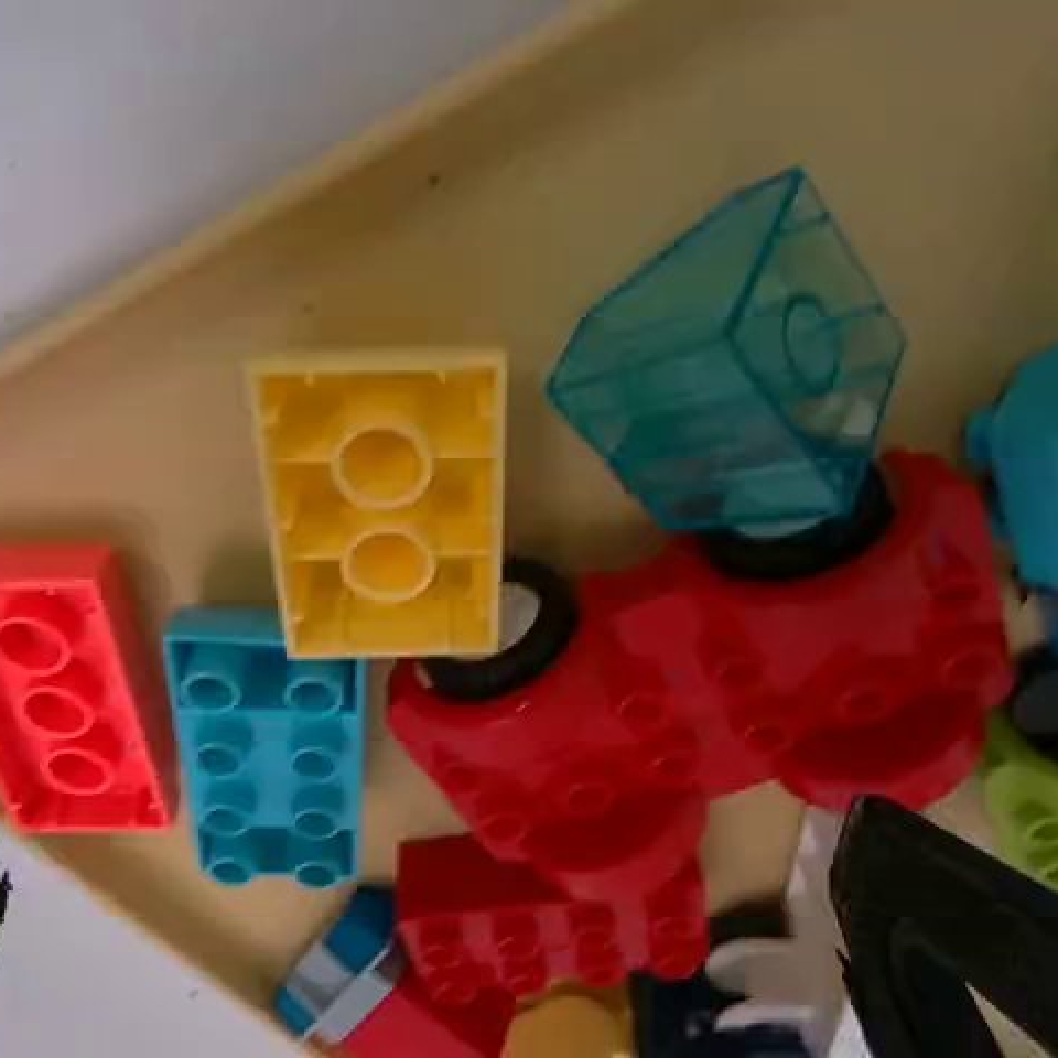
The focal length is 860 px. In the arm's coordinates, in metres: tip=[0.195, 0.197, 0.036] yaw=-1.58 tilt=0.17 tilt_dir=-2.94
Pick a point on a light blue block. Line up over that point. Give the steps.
Light blue block: at (272, 752)
Going straight down, the gripper lands at: (404, 604)
Error right in the picture ≈ -0.023 m
Error up in the picture ≈ -0.036 m
Picture right, in the arm's axes = (cos(yaw), sin(yaw)) = (cos(-1.58), sin(-1.58)) = (-0.009, -1.000)
Picture up, in the arm's axes = (-sin(yaw), cos(yaw)) = (1.000, -0.009)
Move = error right · picture right + error up · picture up = -0.023 · (-0.009, -1.000) + (-0.036) · (1.000, -0.009) = (-0.036, 0.023) m
New position = tip + move = (0.195, 0.197) + (-0.036, 0.023) = (0.159, 0.220) m
Distance to move = √((-0.036)² + 0.023²) = 0.043 m
Lined up before moving (within 0.02 m)? 0.043 ≥ 0.02, so no
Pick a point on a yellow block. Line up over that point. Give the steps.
Yellow block: at (470, 508)
Going straight down, the gripper lands at: (404, 604)
Error right in the picture ≈ 0.010 m
Error up in the picture ≈ 0.014 m
Picture right, in the arm's axes = (cos(yaw), sin(yaw)) = (cos(-1.58), sin(-1.58)) = (-0.009, -1.000)
Picture up, in the arm's axes = (-sin(yaw), cos(yaw)) = (1.000, -0.009)
Move = error right · picture right + error up · picture up = 0.010 · (-0.009, -1.000) + 0.014 · (1.000, -0.009) = (0.014, -0.010) m
New position = tip + move = (0.195, 0.197) + (0.014, -0.010) = (0.209, 0.187) m
Distance to move = √(0.014² + (-0.010)²) = 0.017 m
Lined up before moving (within 0.02 m)? 0.017 < 0.02, so yes
